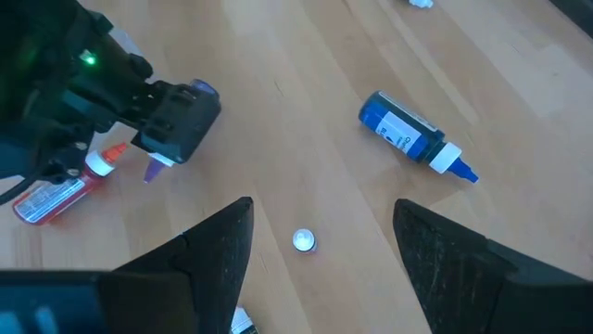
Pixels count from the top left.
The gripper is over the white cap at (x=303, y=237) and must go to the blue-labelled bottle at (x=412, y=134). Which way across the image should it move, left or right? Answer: right
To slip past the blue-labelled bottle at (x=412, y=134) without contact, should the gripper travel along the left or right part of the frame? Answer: left
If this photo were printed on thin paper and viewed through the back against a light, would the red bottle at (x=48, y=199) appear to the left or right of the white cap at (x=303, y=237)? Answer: right
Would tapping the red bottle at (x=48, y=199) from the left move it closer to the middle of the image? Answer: yes
